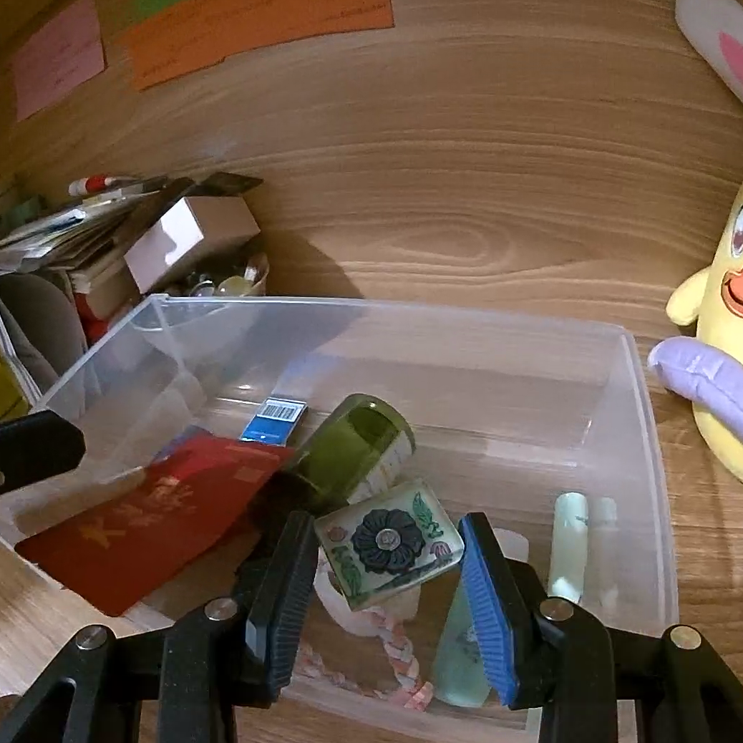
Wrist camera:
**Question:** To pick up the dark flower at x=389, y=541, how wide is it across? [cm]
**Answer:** 1.8 cm

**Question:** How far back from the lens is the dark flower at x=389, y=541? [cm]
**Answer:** 11.5 cm

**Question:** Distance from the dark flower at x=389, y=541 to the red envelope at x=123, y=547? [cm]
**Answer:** 8.5 cm

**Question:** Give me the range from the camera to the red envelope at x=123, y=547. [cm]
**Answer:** 11.9 cm

